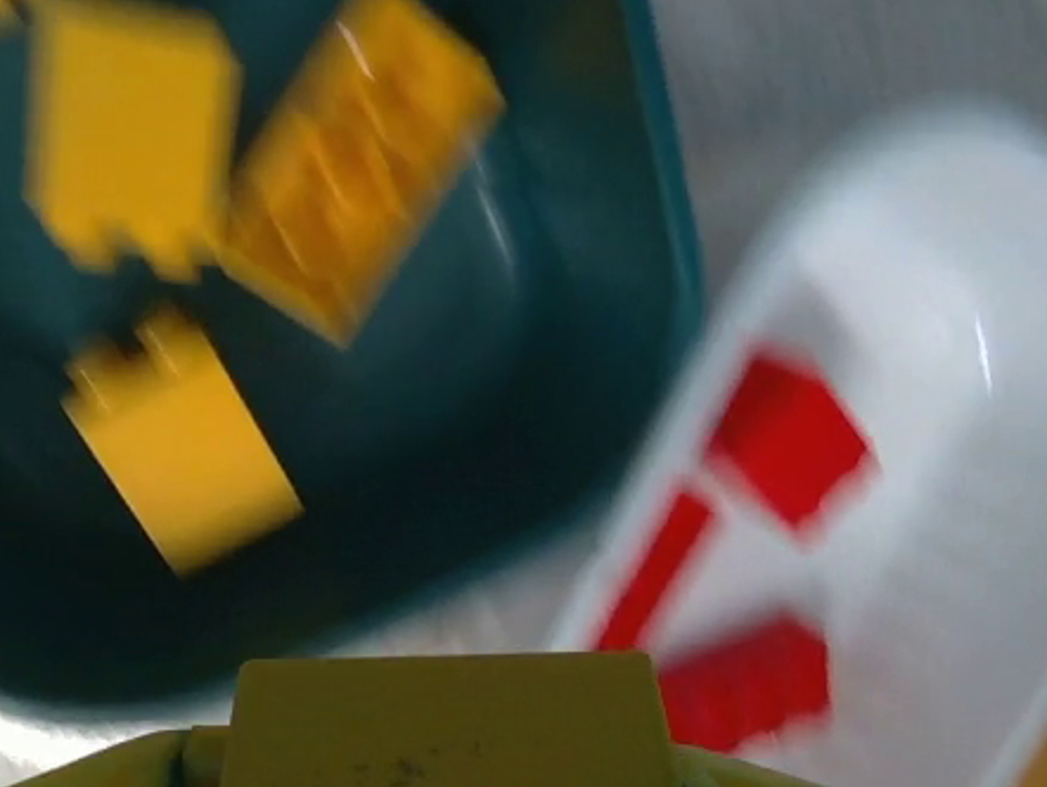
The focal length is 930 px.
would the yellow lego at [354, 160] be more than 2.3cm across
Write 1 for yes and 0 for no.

1

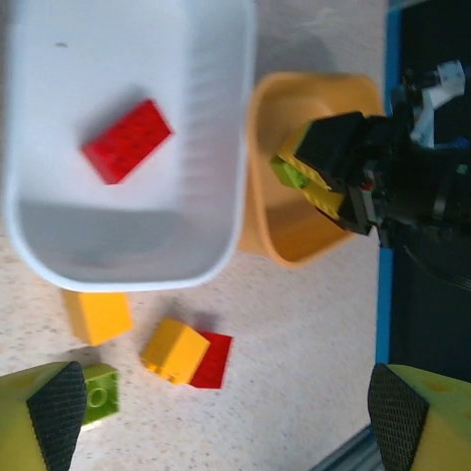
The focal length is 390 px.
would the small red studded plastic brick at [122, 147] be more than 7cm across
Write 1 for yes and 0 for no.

0

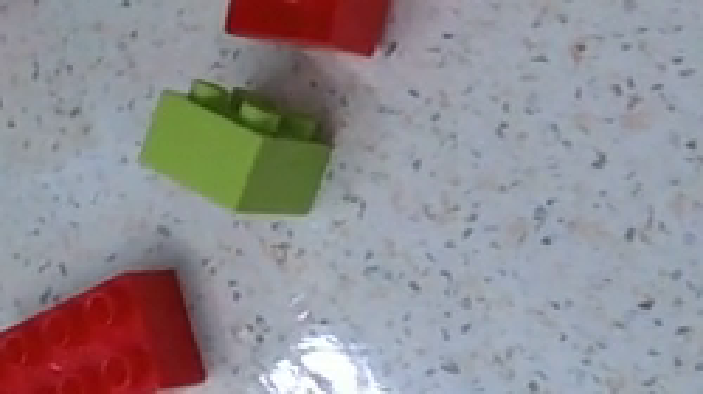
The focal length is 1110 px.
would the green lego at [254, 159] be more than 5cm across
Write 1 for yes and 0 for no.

0

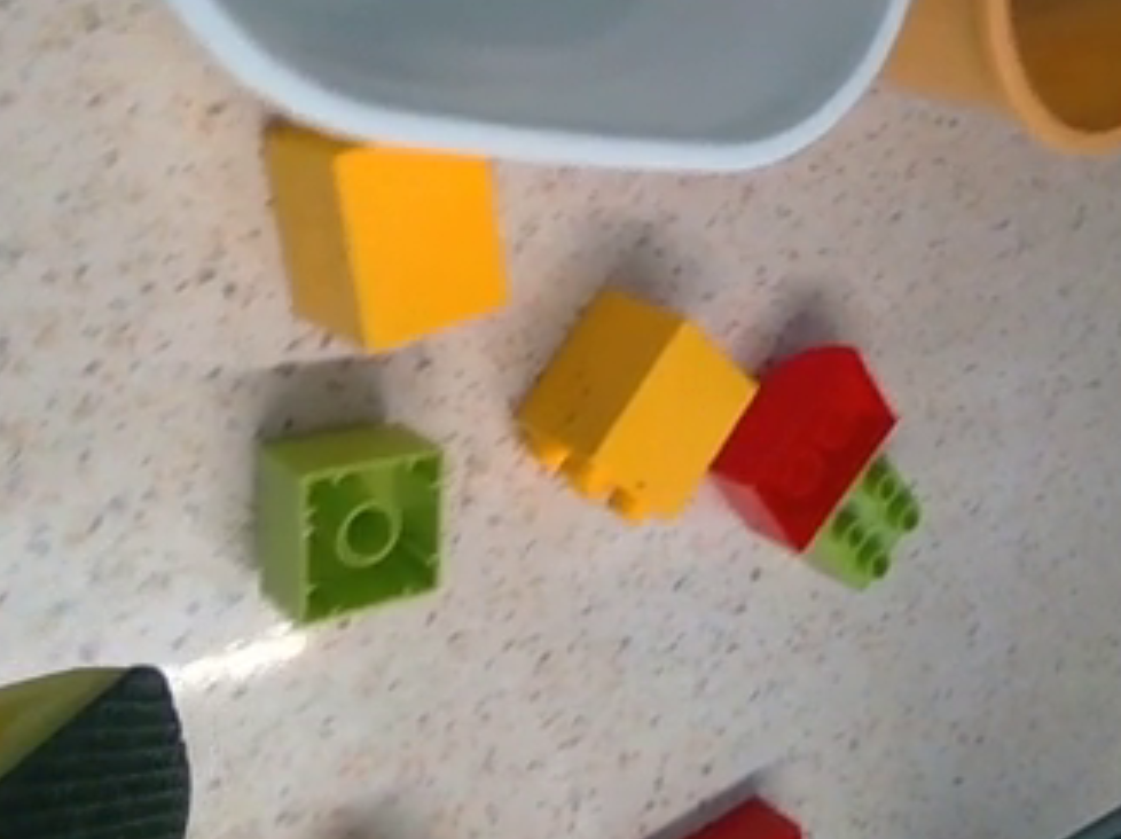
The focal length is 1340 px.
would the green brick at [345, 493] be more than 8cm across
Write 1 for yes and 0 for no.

0

